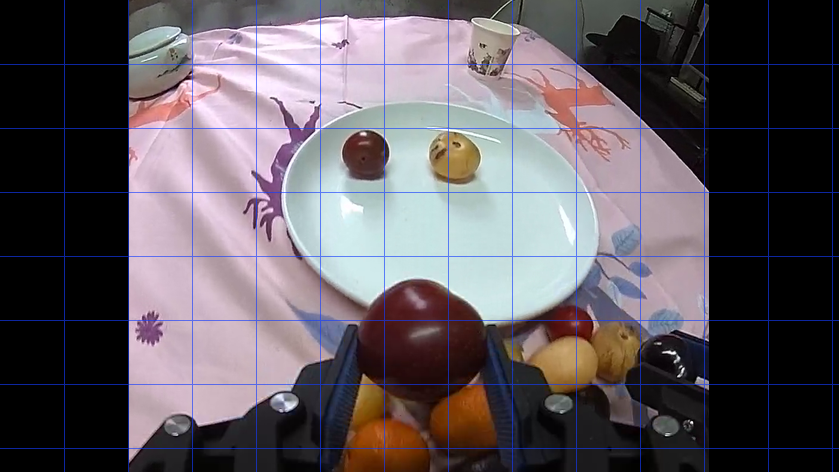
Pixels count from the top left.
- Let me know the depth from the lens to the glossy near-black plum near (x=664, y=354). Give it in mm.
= 131
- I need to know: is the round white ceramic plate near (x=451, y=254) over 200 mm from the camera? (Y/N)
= Y.
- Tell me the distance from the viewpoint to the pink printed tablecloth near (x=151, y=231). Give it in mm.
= 258
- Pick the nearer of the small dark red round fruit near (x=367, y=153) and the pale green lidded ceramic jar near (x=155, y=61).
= small dark red round fruit
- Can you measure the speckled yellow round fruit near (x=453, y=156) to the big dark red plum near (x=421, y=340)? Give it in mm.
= 231
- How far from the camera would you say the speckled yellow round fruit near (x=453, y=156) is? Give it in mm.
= 308
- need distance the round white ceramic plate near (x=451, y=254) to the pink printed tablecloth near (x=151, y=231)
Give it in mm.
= 258
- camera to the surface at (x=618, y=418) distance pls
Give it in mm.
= 197
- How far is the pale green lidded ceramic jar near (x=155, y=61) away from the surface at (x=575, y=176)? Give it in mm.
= 569
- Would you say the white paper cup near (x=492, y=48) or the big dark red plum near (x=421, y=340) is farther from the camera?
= white paper cup
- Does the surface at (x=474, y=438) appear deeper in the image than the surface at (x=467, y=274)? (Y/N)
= N.
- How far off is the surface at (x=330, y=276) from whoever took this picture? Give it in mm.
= 214
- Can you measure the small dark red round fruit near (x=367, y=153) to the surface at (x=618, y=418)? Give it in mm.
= 277
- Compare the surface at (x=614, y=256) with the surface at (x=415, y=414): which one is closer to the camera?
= surface at (x=415, y=414)
